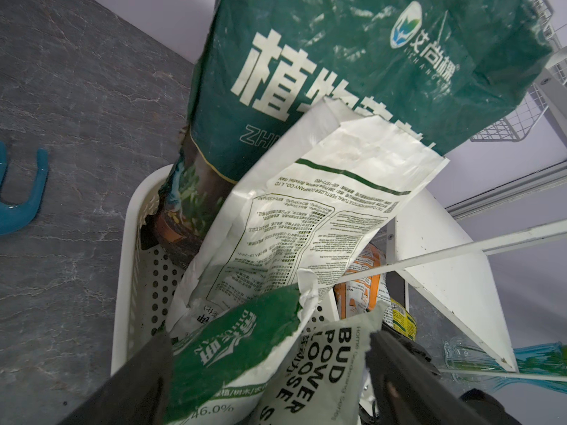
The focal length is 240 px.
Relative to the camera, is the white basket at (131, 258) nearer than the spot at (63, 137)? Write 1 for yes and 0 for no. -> 1
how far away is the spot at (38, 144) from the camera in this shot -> 25.0 cm
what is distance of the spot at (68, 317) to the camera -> 21.9 cm
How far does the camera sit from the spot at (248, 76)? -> 10.9 cm
